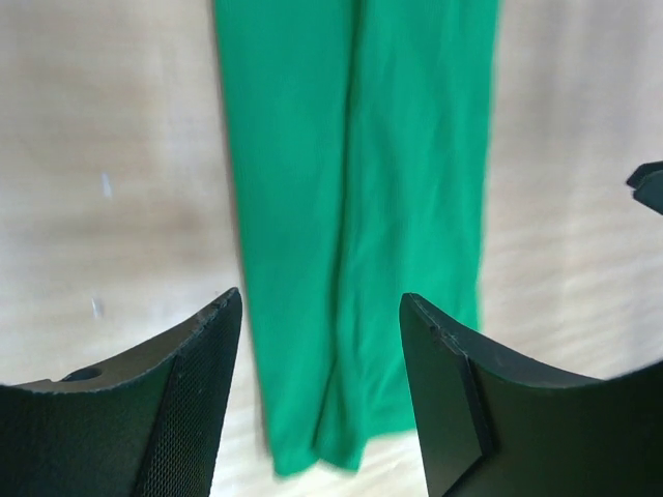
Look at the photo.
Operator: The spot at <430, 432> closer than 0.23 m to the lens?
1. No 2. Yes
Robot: 2
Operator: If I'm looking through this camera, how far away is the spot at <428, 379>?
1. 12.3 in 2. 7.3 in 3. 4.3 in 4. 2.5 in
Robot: 3
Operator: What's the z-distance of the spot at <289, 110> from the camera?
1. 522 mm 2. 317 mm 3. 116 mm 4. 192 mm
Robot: 4
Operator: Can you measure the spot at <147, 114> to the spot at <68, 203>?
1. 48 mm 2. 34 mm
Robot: 1
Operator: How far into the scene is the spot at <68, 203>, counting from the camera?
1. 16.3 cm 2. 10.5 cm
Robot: 1
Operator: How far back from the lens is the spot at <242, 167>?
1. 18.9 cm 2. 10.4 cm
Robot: 1
